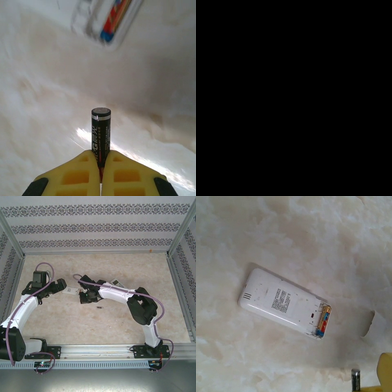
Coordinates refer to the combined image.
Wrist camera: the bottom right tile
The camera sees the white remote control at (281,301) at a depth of 23.3cm.
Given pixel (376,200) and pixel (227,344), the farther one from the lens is pixel (376,200).
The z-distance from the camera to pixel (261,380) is 22.6cm.
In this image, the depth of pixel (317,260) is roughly 29.1cm.
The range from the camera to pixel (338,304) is 29.9cm.
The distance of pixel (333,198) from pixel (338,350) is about 25.4cm.
